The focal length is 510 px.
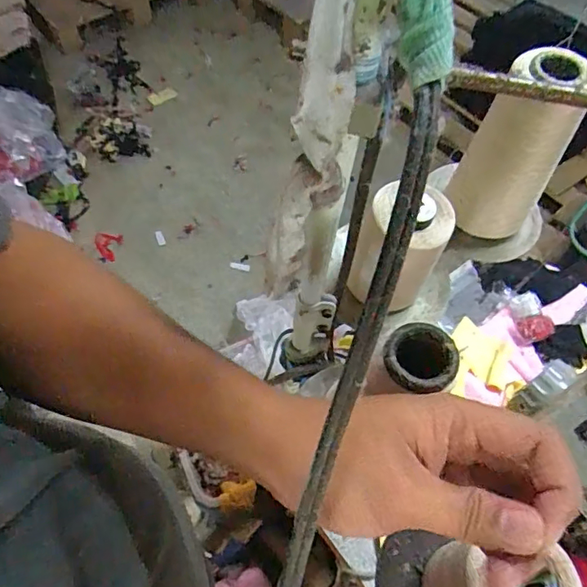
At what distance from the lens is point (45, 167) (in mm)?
1641

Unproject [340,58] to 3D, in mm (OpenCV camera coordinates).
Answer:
(17, -86, 186)

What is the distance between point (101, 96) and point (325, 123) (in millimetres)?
1954

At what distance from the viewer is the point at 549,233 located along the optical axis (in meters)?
1.208

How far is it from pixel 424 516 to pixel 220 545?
1.082 m

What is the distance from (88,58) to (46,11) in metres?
0.203

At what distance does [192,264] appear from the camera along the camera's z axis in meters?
1.686

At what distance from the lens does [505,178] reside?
0.439 m

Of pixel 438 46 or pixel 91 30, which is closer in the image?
pixel 438 46

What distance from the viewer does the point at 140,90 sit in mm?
2007

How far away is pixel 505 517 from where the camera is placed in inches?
8.39

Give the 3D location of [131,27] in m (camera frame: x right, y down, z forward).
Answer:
(-0.660, -1.087, 2.063)

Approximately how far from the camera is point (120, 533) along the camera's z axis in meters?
0.284

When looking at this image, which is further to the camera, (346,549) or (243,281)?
(243,281)

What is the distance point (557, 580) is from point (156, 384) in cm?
24.4

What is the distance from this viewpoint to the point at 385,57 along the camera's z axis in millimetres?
214

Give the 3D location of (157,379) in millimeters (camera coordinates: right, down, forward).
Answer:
(-72, 45, 270)

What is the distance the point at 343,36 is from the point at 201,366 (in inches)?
6.77

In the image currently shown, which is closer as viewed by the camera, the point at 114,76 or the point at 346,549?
the point at 346,549

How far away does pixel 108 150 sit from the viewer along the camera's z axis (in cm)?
182.1

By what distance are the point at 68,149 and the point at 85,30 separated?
0.529 metres

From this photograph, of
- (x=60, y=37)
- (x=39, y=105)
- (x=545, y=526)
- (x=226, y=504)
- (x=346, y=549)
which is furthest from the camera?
(x=60, y=37)

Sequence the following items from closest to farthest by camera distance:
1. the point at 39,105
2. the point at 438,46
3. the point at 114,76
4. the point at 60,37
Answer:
1. the point at 438,46
2. the point at 39,105
3. the point at 60,37
4. the point at 114,76
